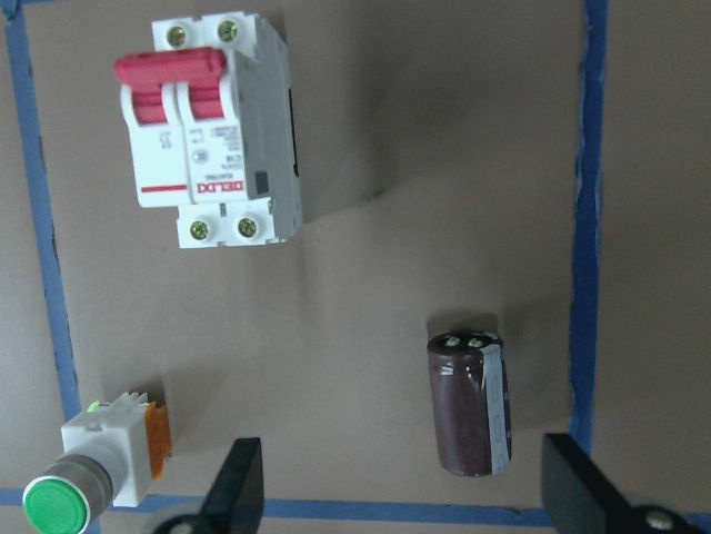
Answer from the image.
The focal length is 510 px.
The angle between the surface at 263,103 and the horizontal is 89°.
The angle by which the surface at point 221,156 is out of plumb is 89°.
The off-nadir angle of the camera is 13°.
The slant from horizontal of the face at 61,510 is 7°.
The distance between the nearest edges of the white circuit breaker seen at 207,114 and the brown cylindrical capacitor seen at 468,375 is 7 cm.
